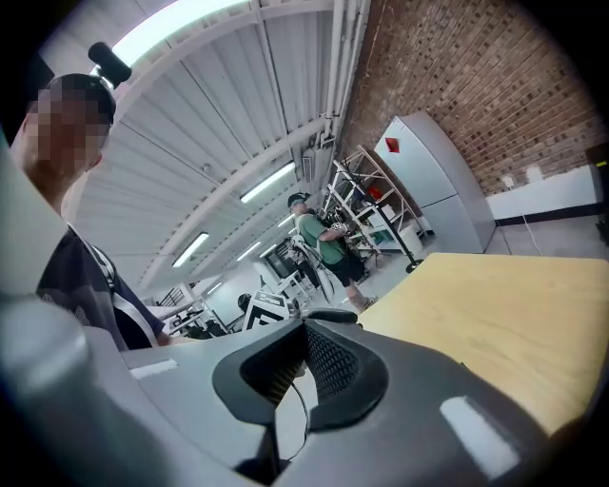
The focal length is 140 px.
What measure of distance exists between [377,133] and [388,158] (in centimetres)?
90.0

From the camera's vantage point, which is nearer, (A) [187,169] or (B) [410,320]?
(B) [410,320]

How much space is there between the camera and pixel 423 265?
19.06 inches

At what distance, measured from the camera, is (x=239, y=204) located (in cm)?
315.6

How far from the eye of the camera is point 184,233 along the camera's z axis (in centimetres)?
229.4

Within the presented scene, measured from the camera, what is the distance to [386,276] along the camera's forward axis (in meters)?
2.081

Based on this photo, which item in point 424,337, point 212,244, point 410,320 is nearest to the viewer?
point 424,337

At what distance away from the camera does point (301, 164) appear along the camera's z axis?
3.290 meters

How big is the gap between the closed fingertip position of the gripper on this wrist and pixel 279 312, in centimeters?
10.6

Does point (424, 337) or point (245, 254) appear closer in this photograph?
point (424, 337)

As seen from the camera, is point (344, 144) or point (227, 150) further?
point (344, 144)

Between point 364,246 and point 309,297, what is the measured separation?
2044 millimetres

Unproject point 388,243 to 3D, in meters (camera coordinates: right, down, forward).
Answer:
(1.691, -0.069, 2.708)

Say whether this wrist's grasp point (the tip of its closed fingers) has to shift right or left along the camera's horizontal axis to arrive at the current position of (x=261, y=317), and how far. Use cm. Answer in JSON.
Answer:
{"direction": "left", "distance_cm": 5.8}

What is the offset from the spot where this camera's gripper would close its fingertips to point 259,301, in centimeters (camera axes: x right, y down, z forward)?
(-6.2, 2.9, 9.8)

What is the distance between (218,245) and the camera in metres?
4.179

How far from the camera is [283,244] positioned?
4.580 meters

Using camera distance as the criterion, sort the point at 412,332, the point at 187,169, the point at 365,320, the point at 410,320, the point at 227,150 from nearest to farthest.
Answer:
the point at 412,332, the point at 410,320, the point at 365,320, the point at 187,169, the point at 227,150

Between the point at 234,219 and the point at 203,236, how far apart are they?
118.8 centimetres

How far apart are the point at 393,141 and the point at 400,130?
0.464 feet

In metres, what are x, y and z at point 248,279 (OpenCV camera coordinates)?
(-1.822, 1.027, 4.447)

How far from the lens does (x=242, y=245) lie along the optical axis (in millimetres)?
4605

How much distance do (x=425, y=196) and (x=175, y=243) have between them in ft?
13.043

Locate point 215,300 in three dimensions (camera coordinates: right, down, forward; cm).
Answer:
(-309.7, 182.0, 437.9)

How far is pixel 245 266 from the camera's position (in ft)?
14.631

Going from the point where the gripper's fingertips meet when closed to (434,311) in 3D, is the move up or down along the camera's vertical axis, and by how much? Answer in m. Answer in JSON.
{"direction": "down", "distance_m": 0.115}

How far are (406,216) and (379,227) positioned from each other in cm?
58.9
